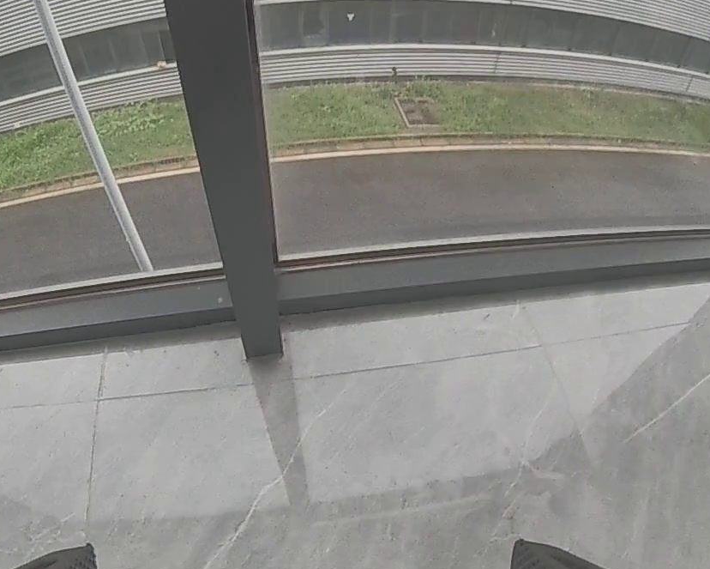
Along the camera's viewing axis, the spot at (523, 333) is 76.4 centimetres out.
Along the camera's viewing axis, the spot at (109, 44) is 43.4 centimetres out.
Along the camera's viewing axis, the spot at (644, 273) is 85.6 centimetres out.
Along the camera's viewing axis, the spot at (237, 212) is 45.8 centimetres out.
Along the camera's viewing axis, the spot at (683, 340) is 78.5 centimetres out.
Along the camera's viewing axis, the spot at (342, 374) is 69.2 centimetres out.
